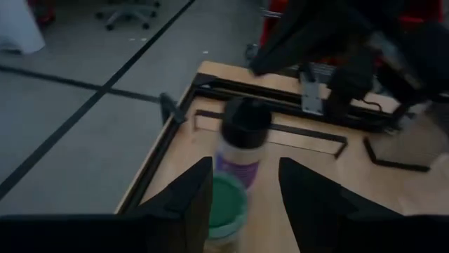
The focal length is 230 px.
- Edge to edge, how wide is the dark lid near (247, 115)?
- In reality, the dark lid near (247, 115) is 1.5 in wide.
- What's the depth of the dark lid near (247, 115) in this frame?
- The dark lid near (247, 115) lies at roughly 7.5 in from the camera.
